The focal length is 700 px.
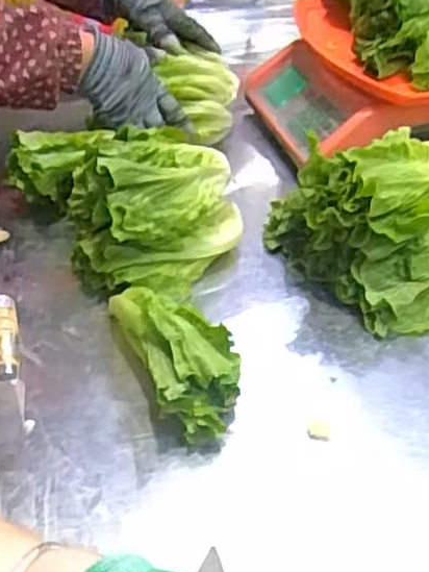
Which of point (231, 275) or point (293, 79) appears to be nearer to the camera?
point (231, 275)

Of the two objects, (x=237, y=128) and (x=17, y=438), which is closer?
(x=17, y=438)

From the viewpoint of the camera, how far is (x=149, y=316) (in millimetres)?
598

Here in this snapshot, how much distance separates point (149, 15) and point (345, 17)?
0.841ft

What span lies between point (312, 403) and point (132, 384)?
0.164m

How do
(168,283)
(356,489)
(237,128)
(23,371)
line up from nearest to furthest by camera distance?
(356,489) < (23,371) < (168,283) < (237,128)

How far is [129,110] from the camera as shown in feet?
2.957

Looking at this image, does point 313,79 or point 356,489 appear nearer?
point 356,489

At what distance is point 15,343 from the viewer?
64.4cm

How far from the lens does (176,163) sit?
0.713 metres

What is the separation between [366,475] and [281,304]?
0.226 metres

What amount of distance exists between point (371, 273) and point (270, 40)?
703 millimetres

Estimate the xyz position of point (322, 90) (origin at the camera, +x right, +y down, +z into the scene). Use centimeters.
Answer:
(14.0, -24.7, 92.8)

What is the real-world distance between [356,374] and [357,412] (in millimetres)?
49

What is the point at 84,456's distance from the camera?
57.0 centimetres

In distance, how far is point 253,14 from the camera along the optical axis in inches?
51.80

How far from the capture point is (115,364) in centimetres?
64.8

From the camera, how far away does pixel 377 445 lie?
1.920ft

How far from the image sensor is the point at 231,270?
0.774 m

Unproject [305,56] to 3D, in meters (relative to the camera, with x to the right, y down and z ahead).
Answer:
(0.122, -0.295, 0.958)

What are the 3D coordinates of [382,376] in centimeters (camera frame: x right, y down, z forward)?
(16.0, 8.6, 64.7)

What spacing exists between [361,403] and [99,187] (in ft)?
1.029

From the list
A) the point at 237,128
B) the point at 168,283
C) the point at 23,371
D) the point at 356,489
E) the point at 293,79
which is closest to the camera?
the point at 356,489
